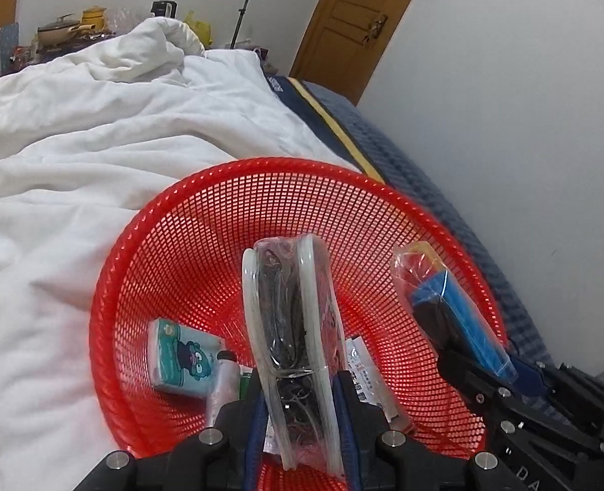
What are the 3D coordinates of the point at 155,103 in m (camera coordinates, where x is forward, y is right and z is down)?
(0.437, -0.237, -0.245)

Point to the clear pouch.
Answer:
(289, 333)

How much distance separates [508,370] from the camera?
0.137 metres

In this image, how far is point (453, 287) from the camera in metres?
0.153

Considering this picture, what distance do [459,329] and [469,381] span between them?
0.093 feet

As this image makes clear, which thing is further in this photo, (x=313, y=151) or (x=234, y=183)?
(x=313, y=151)

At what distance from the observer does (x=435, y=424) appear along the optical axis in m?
0.236

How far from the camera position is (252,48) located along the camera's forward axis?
2.096m

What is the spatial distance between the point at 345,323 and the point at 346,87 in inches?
76.66

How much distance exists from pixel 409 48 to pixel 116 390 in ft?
6.077

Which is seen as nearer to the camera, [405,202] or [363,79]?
[405,202]

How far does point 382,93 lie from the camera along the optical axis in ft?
5.299

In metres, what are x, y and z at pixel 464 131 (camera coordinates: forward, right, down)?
(1.220, 0.733, -0.548)

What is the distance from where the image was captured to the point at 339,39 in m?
1.845

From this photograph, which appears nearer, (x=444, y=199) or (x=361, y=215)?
(x=361, y=215)

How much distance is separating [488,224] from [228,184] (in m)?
1.245

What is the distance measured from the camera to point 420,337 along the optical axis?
0.305m

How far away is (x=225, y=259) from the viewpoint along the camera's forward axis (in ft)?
1.027
